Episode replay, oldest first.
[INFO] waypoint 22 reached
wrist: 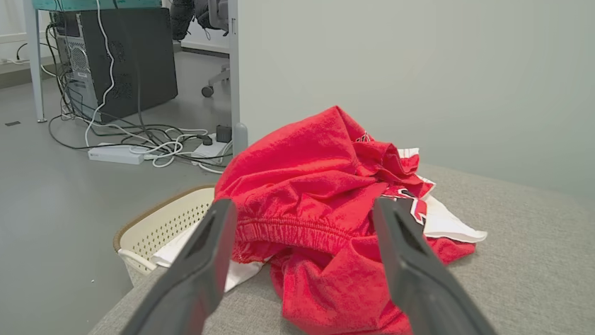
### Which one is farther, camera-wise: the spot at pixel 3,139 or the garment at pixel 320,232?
spot at pixel 3,139

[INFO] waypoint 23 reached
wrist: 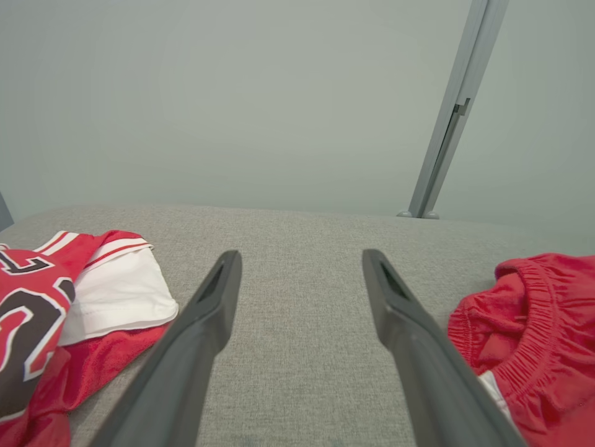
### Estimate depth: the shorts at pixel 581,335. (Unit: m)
0.175

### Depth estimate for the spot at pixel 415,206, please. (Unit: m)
0.743

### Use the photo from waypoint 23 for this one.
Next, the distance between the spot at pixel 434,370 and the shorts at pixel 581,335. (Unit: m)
0.192

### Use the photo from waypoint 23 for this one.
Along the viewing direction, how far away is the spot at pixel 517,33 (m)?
0.561

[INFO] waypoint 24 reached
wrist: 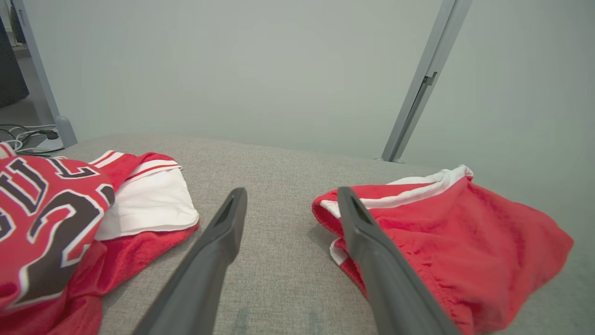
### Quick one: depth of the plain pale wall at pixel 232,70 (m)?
0.583

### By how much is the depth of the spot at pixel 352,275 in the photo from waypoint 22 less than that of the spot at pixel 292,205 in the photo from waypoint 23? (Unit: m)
0.510

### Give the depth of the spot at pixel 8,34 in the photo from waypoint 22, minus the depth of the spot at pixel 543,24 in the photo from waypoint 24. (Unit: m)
1.516

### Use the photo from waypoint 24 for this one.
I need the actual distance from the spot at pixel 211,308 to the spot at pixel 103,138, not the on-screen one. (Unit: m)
0.426

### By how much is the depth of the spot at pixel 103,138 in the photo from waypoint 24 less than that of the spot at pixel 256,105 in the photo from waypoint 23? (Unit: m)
0.258

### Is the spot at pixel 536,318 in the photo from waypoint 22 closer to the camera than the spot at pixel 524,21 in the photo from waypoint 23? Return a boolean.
true

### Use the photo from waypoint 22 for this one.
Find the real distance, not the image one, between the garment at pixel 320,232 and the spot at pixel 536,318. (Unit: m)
0.179

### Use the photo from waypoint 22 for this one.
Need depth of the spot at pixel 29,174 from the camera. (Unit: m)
1.225

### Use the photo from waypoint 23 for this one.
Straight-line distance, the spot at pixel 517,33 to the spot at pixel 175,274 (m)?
0.728

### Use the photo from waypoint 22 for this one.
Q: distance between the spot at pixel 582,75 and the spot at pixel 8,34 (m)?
2.672

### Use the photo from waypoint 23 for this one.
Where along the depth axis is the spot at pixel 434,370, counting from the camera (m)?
0.062

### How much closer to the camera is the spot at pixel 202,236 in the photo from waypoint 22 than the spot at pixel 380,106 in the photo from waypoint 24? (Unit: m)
0.550

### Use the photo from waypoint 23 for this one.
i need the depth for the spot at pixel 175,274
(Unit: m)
0.278

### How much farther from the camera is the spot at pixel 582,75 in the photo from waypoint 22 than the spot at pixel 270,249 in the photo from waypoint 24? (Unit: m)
0.411

